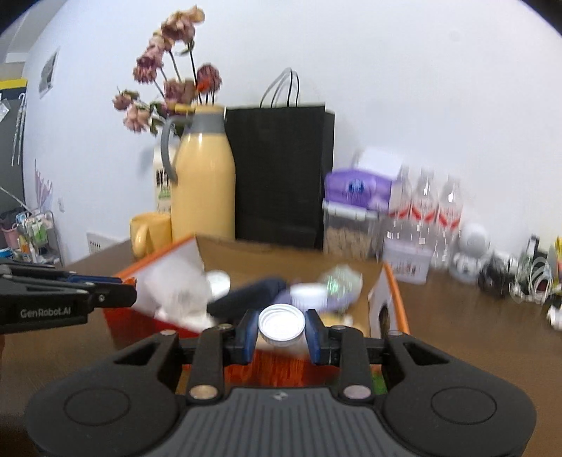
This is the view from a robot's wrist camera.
Question: How far is pixel (151, 367) from me, looking through this camera (centimetres)? Answer in JSON.
Answer: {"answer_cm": 6.4}

Question: How far is pixel (324, 149) from me, looking through this camera (centimetres)? Answer in JSON.
Answer: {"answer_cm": 49.7}

Question: How far is pixel (209, 203) from me, looking through this camera (centimetres)? Answer in JSON.
Answer: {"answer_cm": 48.4}

